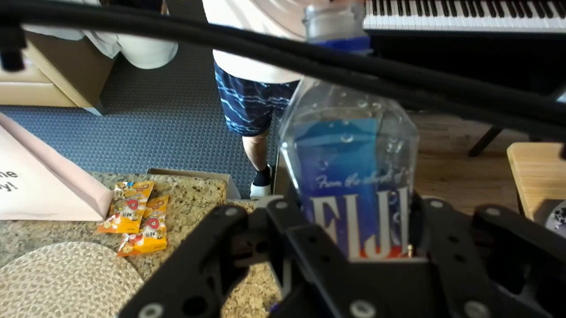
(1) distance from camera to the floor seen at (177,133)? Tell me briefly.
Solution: From the lens, the floor seen at (177,133) is about 185.9 cm away.
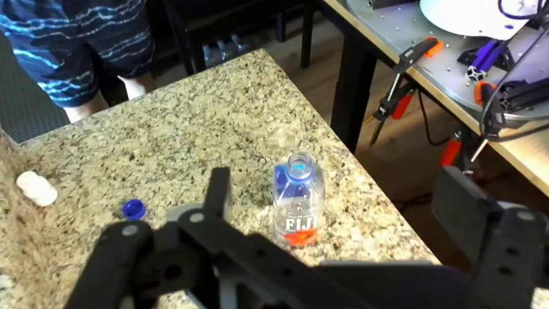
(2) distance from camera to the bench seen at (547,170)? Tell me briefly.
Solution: From the lens, the bench seen at (547,170) is about 52.8 cm away.
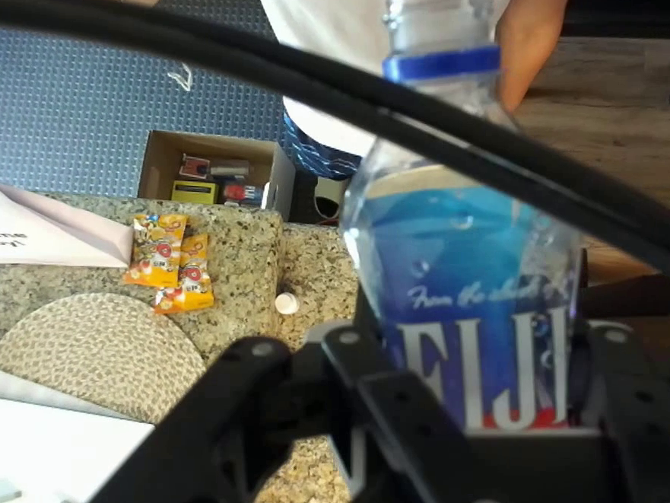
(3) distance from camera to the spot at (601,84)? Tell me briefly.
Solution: From the lens, the spot at (601,84) is about 182.4 cm away.
